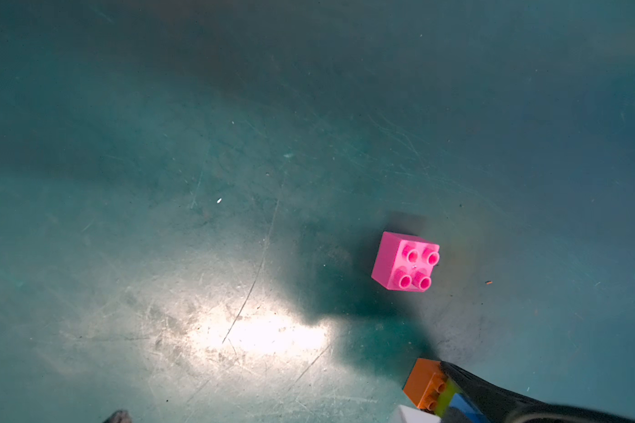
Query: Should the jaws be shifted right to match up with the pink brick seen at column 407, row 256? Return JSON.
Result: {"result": true}
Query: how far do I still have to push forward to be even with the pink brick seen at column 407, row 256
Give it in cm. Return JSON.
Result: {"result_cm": 10.1}
